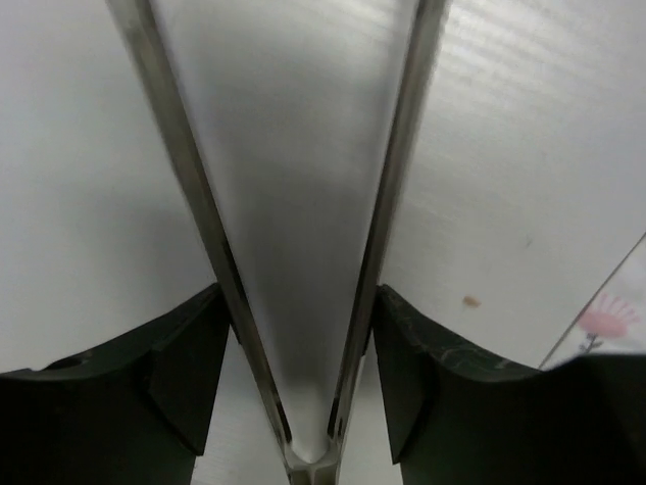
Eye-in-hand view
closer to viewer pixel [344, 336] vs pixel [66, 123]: pixel [66, 123]
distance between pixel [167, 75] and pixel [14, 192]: 7.2 cm
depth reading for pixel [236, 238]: 14.3 cm
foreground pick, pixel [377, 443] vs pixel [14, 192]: pixel [14, 192]
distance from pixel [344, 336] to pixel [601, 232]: 9.9 cm
